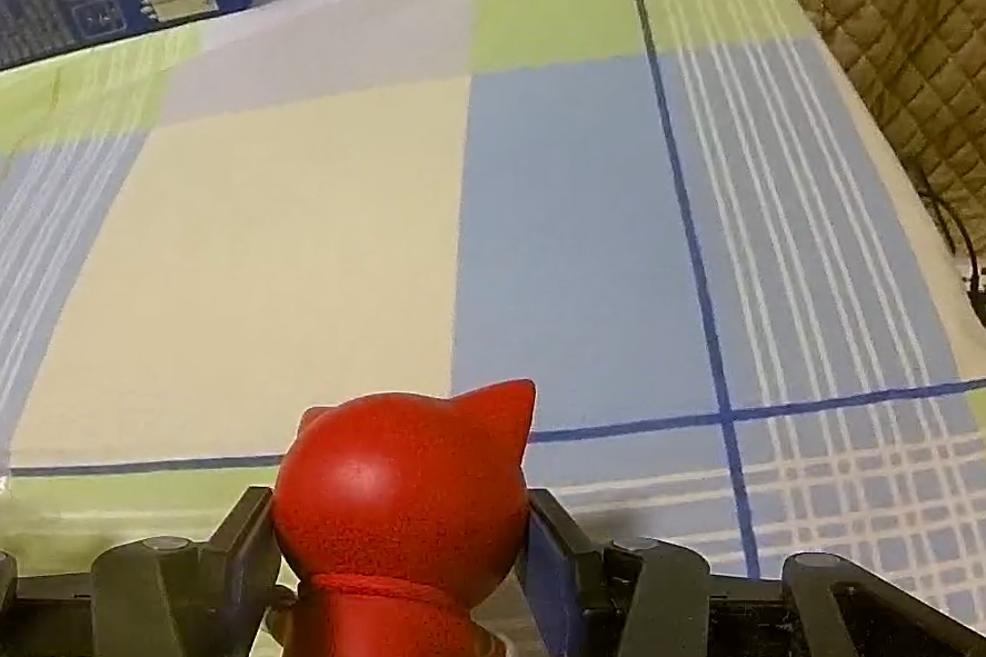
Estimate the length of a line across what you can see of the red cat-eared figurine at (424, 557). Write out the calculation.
Actual size: about 3.5 cm
Edges: (283, 553), (514, 560)
Size in the image = sqrt((514 - 283)^2 + (560 - 553)^2) = 231 px
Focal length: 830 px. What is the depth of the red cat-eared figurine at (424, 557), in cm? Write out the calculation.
Distance = focal length * actual size / size in the image = 830 * 3.5 / 231 = 12.6 cm
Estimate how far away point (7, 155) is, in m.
0.37
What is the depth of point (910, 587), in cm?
16.3
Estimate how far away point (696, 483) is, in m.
0.20
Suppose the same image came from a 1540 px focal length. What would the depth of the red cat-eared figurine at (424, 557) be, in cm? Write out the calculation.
Distance = focal length * actual size / size in the image = 1540 * 3.5 / 231 = 23.3 cm
